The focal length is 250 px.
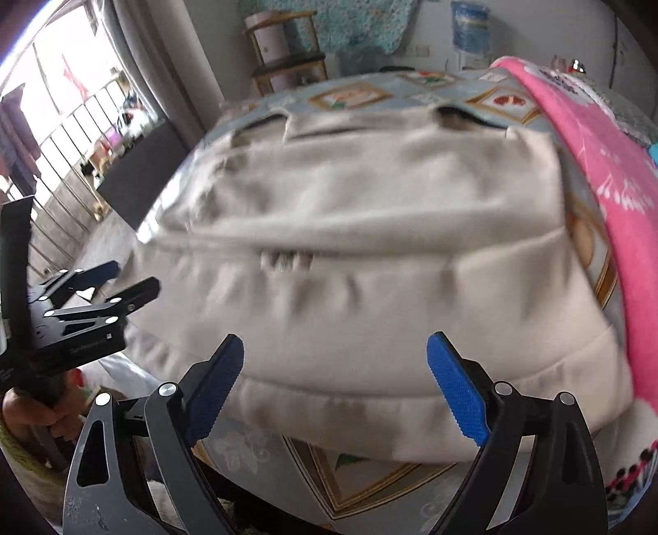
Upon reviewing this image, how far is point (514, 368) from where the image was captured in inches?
4.74

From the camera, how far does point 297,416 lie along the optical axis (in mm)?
126

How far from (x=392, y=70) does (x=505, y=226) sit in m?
1.648

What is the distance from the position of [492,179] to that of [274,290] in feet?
0.707

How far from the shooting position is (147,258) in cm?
23.6

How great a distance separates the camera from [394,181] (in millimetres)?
221

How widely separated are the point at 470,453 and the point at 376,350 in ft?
0.299

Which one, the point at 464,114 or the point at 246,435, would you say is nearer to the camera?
the point at 246,435

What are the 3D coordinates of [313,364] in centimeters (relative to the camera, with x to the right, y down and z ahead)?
(-1.4, 5.9, 15.0)

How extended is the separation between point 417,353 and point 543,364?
3.56 inches

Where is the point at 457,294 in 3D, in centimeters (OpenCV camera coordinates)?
(8.1, 1.6, 15.4)

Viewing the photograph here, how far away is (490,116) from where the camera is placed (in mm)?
279

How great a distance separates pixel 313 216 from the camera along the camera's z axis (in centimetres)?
21.2

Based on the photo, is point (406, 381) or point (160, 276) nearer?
point (406, 381)

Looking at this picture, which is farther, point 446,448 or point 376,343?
point 376,343

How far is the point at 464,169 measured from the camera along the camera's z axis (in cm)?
20.3

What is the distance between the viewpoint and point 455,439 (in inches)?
4.15
